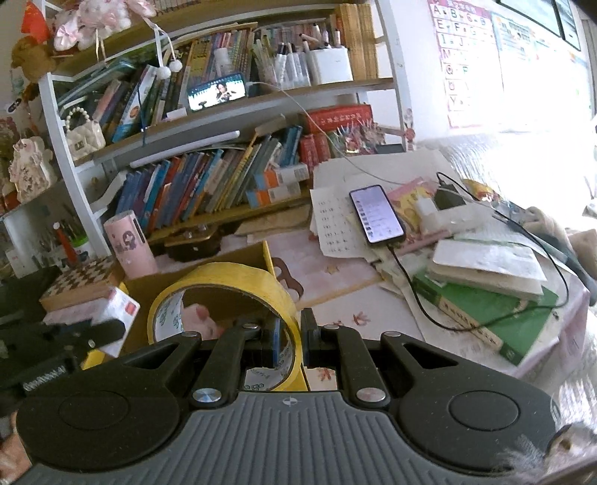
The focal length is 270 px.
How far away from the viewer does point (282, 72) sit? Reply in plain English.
The range from the camera to point (282, 72) is 57.0 cm.
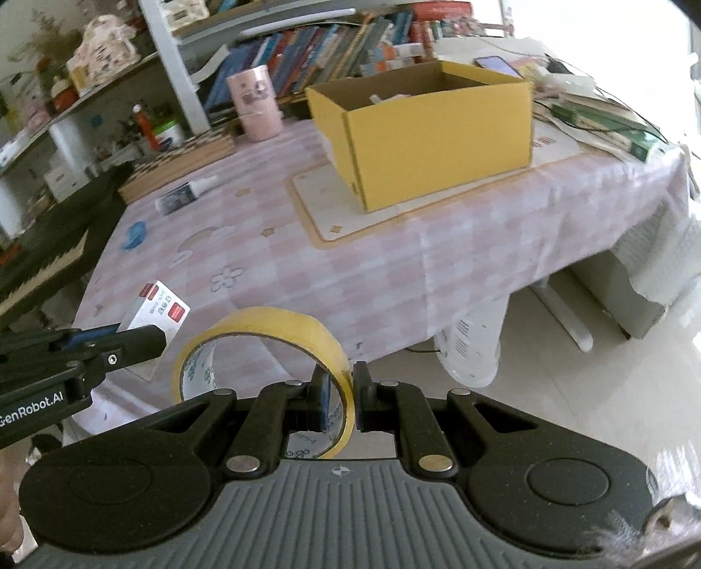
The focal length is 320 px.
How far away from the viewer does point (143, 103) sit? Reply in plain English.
The range from the camera to point (143, 103) is 76.0 cm.
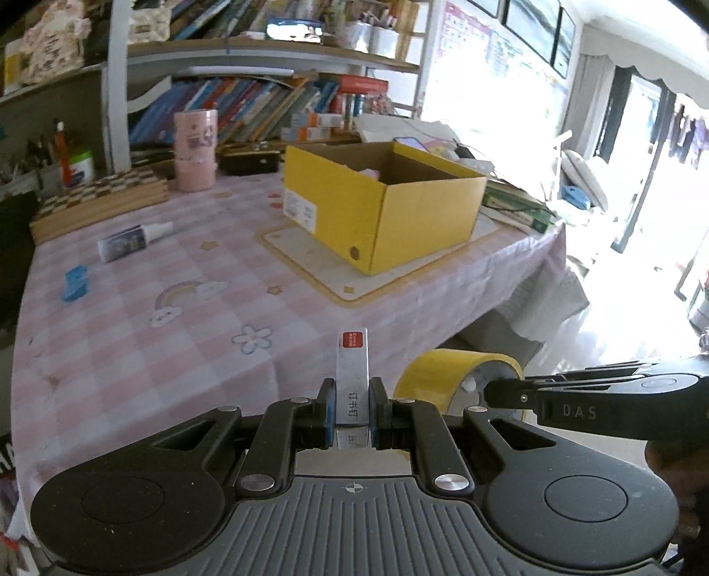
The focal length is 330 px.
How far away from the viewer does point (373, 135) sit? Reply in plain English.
The range from the camera to point (373, 135) is 80.8 cm.
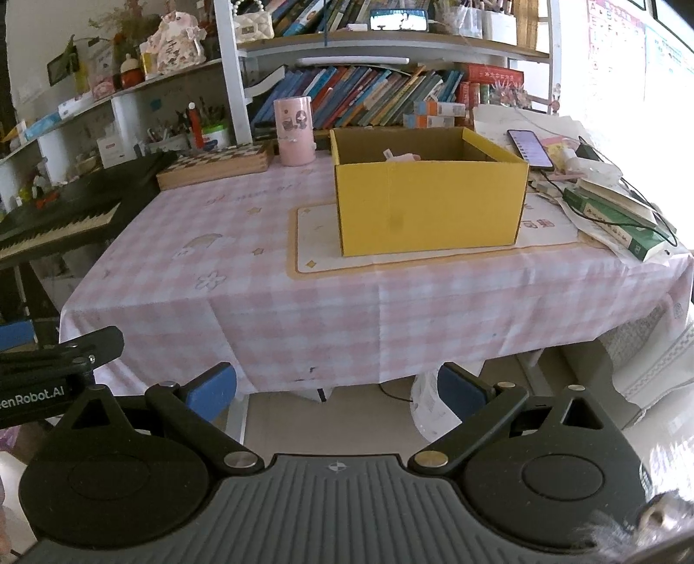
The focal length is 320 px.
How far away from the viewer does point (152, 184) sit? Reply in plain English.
The range from the camera to point (152, 184) is 68.7 cm.
